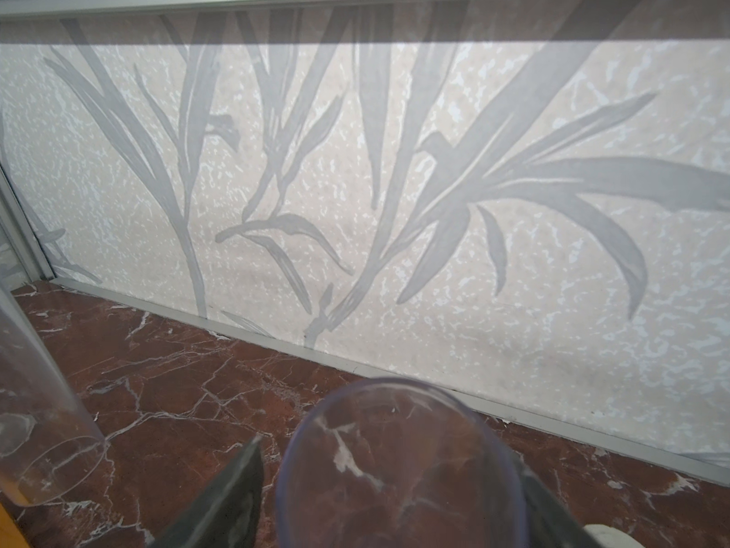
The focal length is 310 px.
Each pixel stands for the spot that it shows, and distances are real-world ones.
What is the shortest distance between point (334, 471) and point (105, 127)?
0.561m

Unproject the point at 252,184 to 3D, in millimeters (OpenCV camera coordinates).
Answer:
(-143, -106, 394)

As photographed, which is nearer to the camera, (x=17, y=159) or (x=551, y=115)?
(x=551, y=115)

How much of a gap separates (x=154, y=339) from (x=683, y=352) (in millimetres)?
646

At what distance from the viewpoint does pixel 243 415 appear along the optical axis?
1.156 ft

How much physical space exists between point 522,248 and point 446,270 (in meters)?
0.081

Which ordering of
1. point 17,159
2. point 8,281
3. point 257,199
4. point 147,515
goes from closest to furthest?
point 147,515 → point 257,199 → point 17,159 → point 8,281

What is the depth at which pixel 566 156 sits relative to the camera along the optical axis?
0.883 feet

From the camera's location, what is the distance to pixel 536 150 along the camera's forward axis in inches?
10.83

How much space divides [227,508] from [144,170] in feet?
1.655

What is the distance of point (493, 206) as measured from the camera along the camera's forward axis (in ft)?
1.007

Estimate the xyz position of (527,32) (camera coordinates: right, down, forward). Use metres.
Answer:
(0.130, -0.181, 0.244)

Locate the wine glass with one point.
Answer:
[399, 466]

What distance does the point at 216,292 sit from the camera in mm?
501

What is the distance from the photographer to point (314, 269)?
1.367 feet

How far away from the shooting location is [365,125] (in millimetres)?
318

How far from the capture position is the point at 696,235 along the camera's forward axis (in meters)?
0.259
